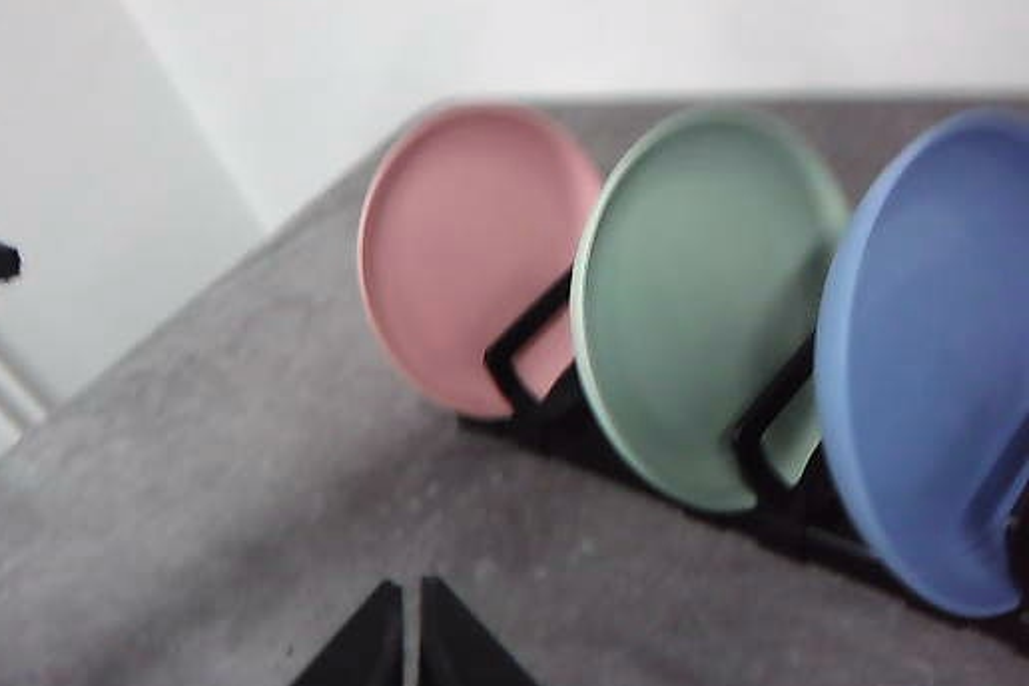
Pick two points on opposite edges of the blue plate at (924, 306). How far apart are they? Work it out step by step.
Real size ≈ 17.2 cm
Edges: (922, 136), (922, 597)
Size in pixels = 597 − 136 = 461 px
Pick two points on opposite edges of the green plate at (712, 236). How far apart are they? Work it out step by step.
Real size ≈ 18.6 cm
Edges: (636, 467), (753, 111)
Size in pixels = √((753 − 636)² + (467 − 111)²) = 375 px
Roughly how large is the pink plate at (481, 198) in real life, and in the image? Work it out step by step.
Real size ≈ 18.4 cm
Edges: (408, 376), (519, 108)
Size in pixels = √((519 − 408)² + (376 − 108)²) = 290 px
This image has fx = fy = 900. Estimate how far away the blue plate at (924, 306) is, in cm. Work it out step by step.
Depth = focal length × real size / size in pixels = 900 × 17.2 / 461 = 33.6 cm
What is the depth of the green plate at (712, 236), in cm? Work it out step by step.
Depth = focal length × real size / size in pixels = 900 × 18.6 / 375 = 44.6 cm
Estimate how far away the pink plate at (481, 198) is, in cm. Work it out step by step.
Depth = focal length × real size / size in pixels = 900 × 18.4 / 290 = 57.1 cm
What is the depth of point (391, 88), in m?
1.179
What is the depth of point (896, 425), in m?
0.365
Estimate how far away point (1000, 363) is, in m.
0.400
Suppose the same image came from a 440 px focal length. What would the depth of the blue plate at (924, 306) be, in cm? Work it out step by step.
Depth = focal length × real size / size in pixels = 440 × 17.2 / 461 = 16.4 cm
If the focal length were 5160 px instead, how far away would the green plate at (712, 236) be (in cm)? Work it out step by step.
Depth = focal length × real size / size in pixels = 5160 × 18.6 / 375 = 255.9 cm
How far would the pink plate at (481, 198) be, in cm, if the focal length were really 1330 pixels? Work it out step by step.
Depth = focal length × real size / size in pixels = 1330 × 18.4 / 290 = 84.4 cm
